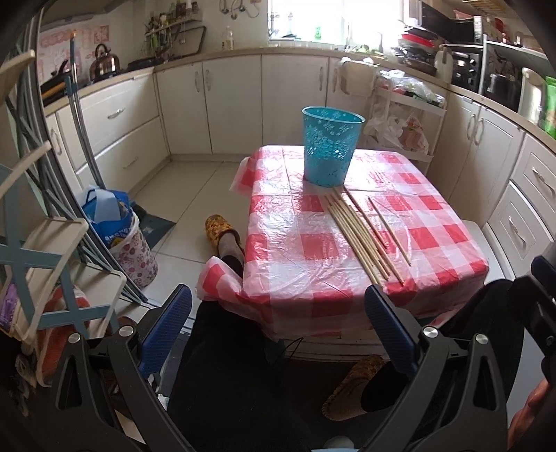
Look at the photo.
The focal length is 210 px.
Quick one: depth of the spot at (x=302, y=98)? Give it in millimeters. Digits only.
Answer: 1058
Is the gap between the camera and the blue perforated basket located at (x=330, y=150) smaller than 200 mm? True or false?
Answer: false
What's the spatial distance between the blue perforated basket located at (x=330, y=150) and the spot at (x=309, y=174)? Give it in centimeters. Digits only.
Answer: 8.7
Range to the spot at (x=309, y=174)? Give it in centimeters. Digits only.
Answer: 47.5
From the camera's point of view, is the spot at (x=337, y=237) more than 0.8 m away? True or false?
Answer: false
